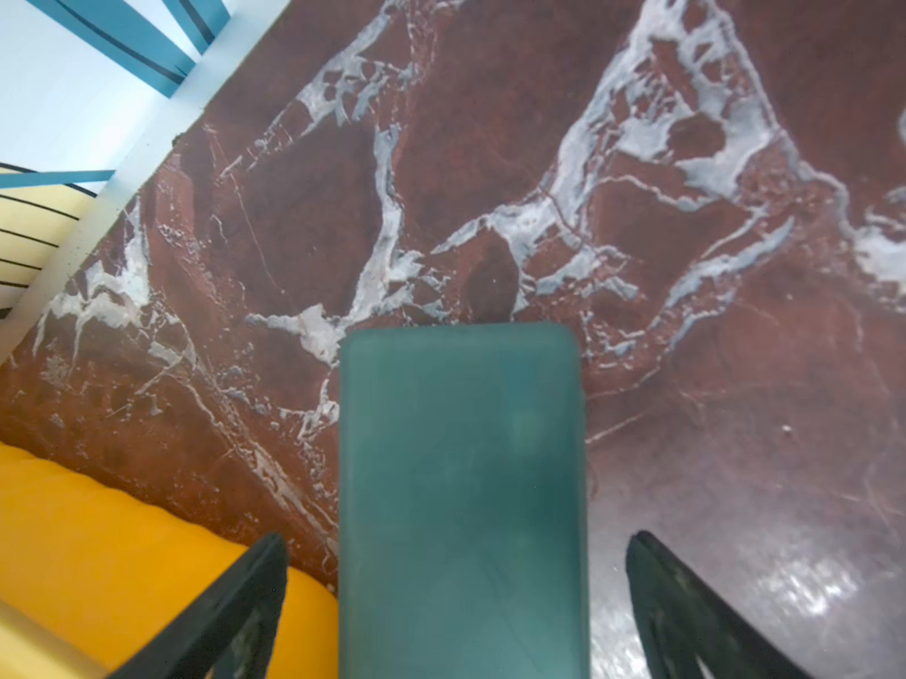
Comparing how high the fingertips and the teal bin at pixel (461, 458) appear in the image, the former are lower.
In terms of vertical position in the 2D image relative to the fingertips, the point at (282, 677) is further down.
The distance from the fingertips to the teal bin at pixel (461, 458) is 0.8 inches.
